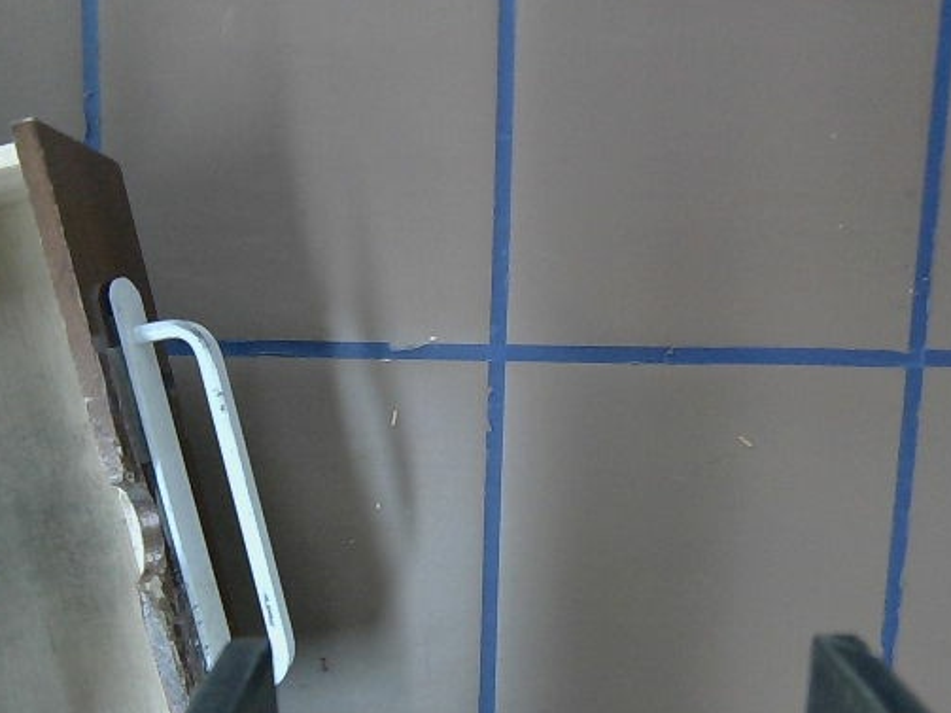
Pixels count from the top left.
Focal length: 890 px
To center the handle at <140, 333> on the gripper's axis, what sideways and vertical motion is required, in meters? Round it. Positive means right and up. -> -0.15, 0.04
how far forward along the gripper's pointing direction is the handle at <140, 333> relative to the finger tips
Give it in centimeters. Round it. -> 21
